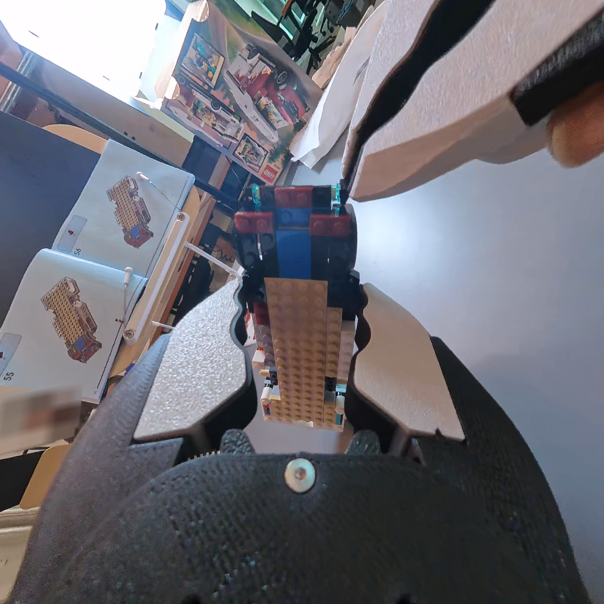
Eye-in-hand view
Operator: the depth at point (330, 183)?
Robot: Around 0.384m.
Operator: what's the gap in depth from point (468, 382) to point (337, 347)
Robot: Around 0.068m.
Operator: Give an estimate of the distance between point (468, 382) and point (256, 292).
Robot: Around 0.097m.
Operator: What's the camera's distance to point (256, 292)?
Robot: Around 0.133m.
